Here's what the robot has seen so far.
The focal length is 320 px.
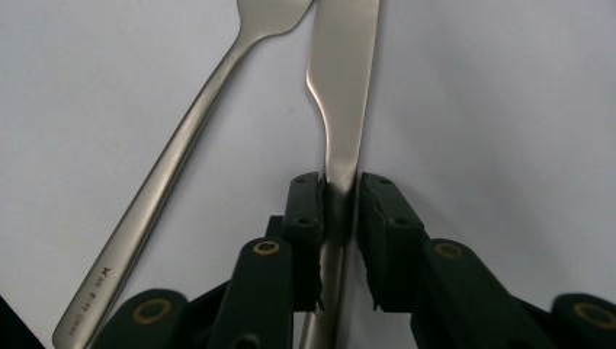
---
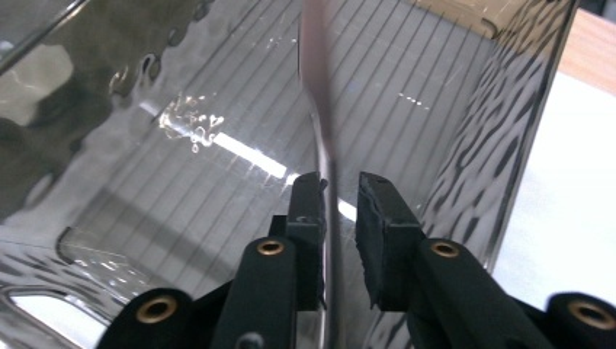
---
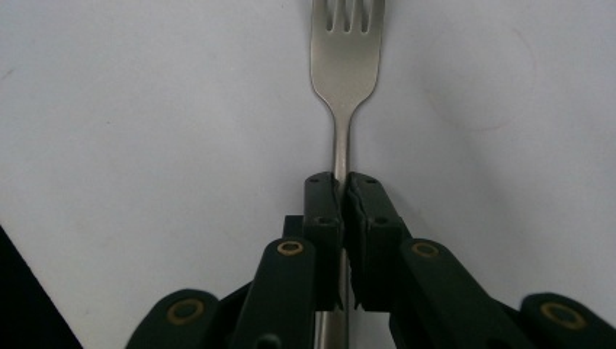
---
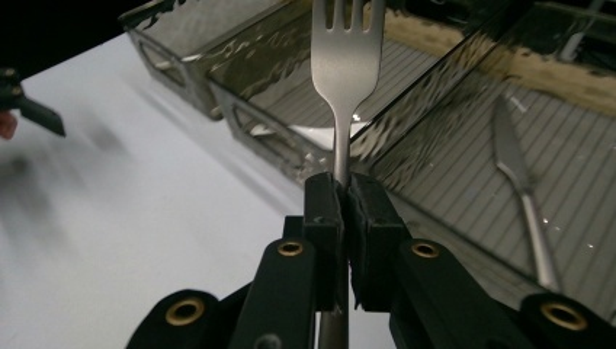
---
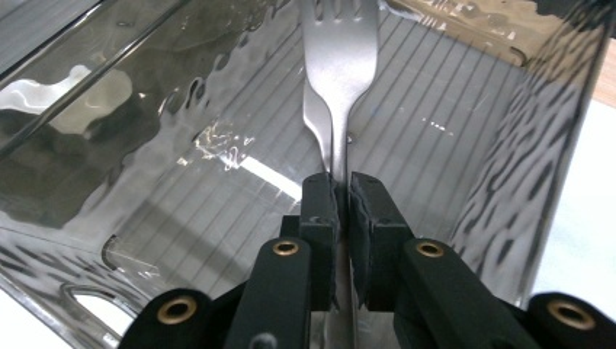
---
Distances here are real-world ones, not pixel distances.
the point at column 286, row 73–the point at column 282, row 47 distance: 0.023 m
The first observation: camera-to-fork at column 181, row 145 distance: 0.108 m
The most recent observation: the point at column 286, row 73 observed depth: 0.205 m
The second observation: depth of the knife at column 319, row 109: 0.183 m
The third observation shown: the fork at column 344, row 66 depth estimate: 0.090 m
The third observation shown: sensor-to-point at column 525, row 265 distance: 0.110 m
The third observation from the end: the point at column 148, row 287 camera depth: 0.111 m
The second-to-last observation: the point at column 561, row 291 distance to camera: 0.203 m
